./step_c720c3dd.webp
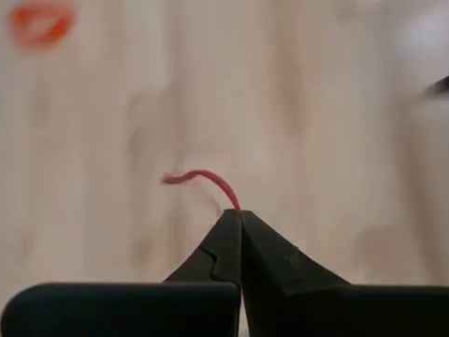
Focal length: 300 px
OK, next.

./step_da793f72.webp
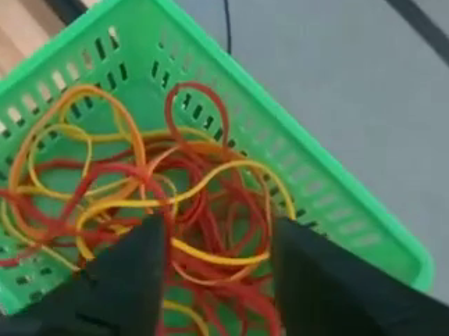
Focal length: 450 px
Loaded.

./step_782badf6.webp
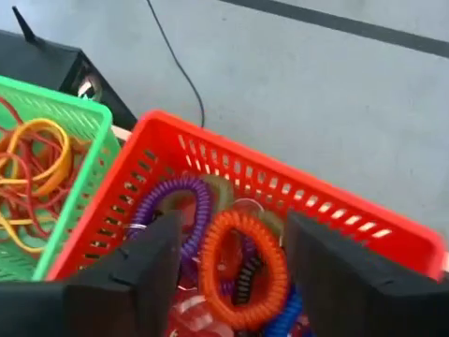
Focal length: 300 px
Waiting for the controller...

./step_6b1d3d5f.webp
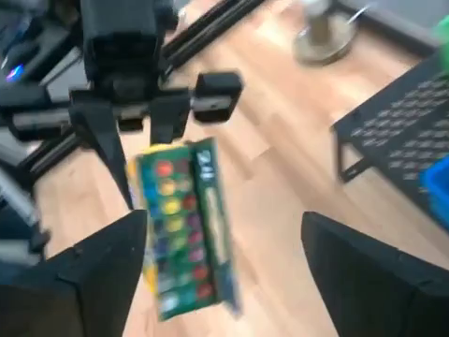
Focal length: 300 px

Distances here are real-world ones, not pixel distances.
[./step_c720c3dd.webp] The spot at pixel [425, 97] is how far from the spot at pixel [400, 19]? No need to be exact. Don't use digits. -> Ten centimetres
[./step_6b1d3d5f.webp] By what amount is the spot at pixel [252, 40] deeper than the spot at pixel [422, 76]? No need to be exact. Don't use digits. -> Thirty-one centimetres
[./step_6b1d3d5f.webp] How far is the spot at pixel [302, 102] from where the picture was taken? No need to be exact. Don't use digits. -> Fifty-two centimetres
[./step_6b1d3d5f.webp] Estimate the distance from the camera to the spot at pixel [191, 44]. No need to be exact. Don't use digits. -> Sixty-seven centimetres
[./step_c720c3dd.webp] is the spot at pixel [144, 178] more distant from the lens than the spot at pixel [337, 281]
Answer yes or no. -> Yes
